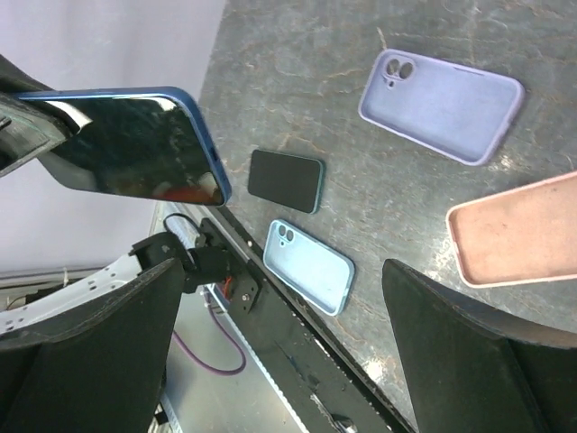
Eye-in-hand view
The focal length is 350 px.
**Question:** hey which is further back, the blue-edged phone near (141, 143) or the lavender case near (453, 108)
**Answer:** the lavender case

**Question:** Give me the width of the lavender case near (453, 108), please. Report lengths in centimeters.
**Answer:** 7.7 cm

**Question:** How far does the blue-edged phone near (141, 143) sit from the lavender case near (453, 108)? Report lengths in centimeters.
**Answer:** 28.2 cm

